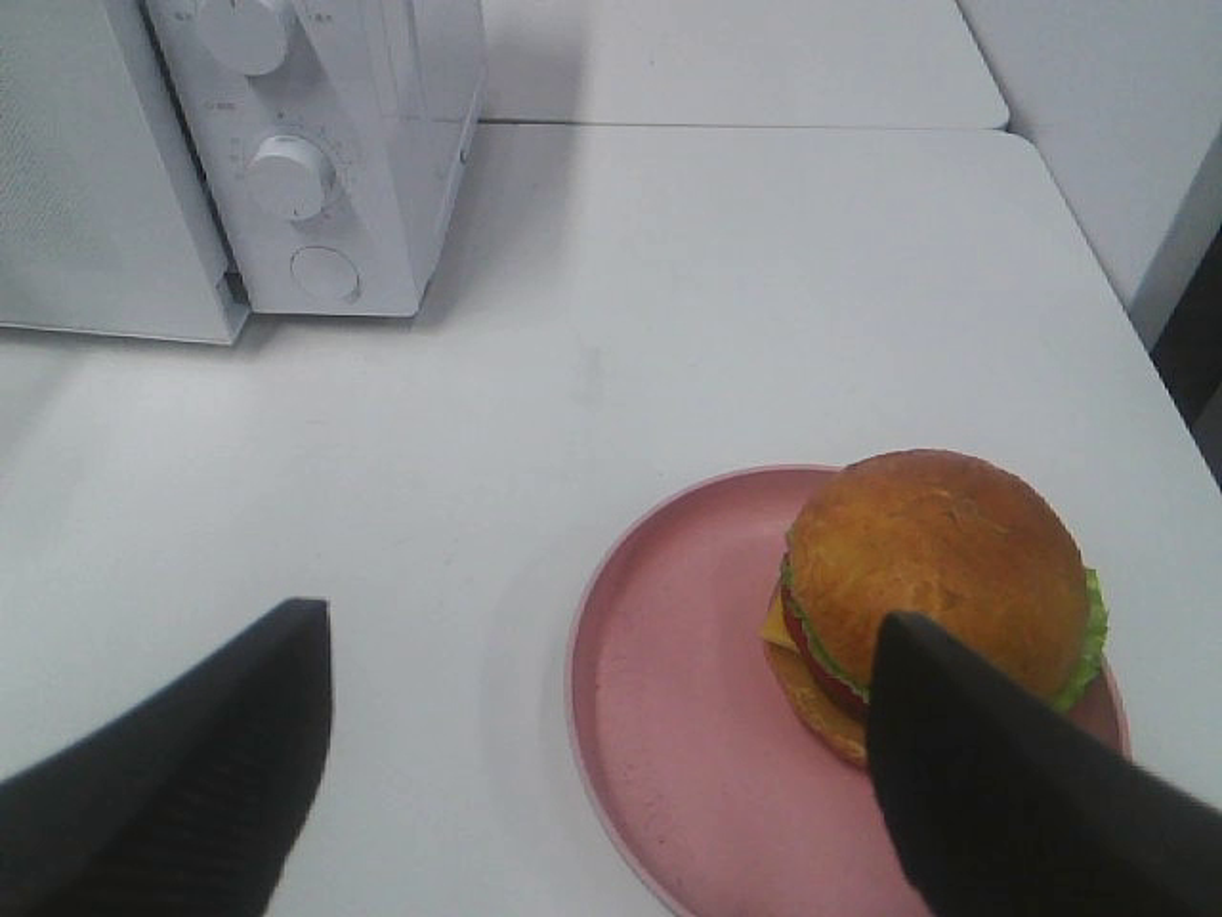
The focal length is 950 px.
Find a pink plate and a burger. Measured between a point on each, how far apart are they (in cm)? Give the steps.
Pink plate: pixel (669, 709), depth ≈ 37.8 cm
Burger: pixel (936, 562), depth ≈ 31.1 cm
Difference in the image plane ≈ 10.7 cm
Depth difference = 37.8 - 31.1 = 6.7 cm
Total distance = √(difference in the image plane² + depth difference²) = √(10.7² + 6.7²) = 12.6 cm
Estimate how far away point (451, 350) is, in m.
0.54
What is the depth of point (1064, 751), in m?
0.09
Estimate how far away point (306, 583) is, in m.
0.43
